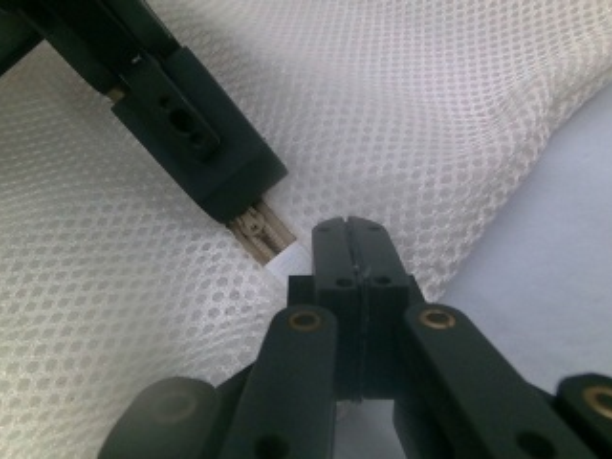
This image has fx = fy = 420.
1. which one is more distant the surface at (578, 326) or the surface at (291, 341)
The surface at (578, 326).
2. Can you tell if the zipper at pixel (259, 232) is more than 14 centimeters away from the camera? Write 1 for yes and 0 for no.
0
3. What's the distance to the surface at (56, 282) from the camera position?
10.0 centimeters.
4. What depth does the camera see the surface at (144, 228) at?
10.9 centimeters.
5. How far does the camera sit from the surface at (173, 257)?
10.4 centimeters.
